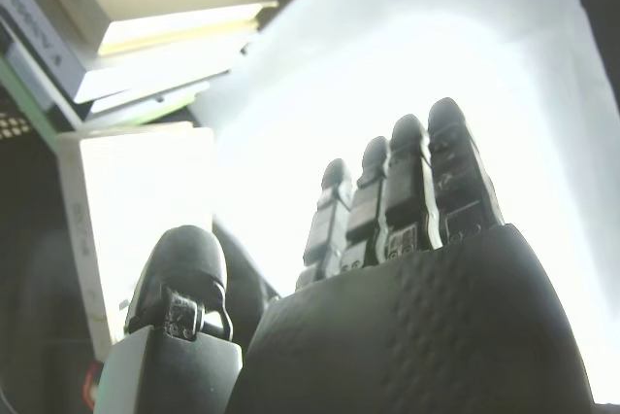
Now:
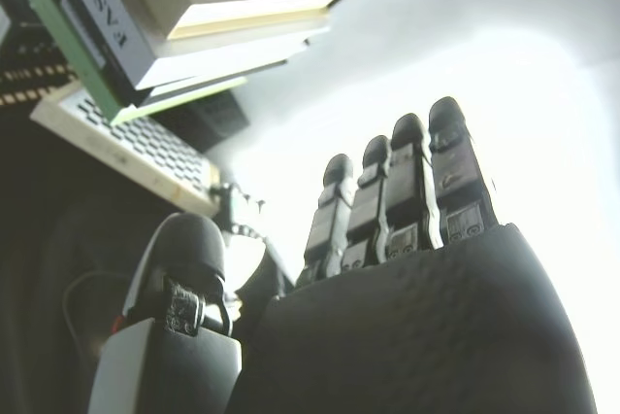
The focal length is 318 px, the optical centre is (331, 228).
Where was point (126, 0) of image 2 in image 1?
[56, 23]
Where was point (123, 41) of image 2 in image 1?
[58, 61]
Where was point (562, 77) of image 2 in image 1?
[482, 59]
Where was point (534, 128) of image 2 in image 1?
[467, 110]
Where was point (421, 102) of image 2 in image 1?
[364, 99]
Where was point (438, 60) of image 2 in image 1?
[372, 59]
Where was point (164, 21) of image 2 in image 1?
[92, 37]
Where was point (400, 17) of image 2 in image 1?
[332, 23]
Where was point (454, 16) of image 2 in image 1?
[379, 16]
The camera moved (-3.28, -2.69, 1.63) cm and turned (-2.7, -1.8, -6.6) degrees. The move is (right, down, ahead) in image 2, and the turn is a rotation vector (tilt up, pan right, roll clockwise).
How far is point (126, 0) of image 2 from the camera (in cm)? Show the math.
In image 1: (56, 23)
Lens distortion: too large to triangulate
Depth: about 16.4 cm
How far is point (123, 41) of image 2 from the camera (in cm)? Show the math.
In image 1: (58, 61)
Lens distortion: too large to triangulate
Depth: about 17.7 cm
